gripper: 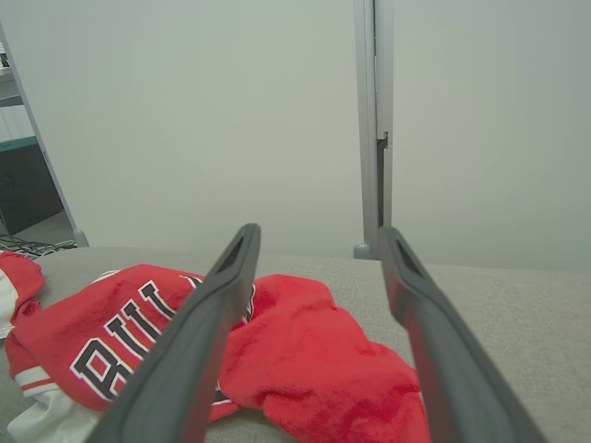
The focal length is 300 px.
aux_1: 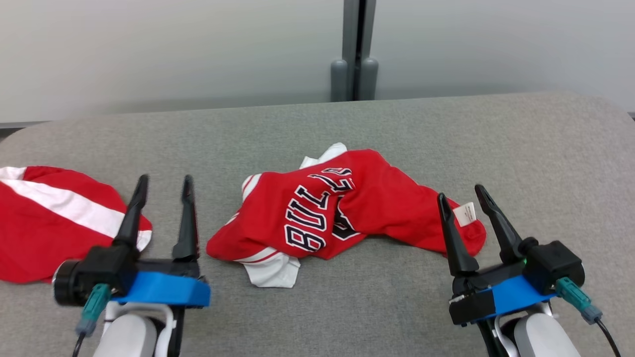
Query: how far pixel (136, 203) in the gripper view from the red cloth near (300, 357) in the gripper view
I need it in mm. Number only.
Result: 858
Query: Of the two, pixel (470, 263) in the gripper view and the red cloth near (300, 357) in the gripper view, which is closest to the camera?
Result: red cloth near (300, 357) in the gripper view
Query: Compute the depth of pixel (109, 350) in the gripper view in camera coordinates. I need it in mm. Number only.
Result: 225
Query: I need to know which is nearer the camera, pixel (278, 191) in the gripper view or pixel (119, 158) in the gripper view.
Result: pixel (278, 191) in the gripper view
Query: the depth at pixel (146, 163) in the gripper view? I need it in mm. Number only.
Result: 844
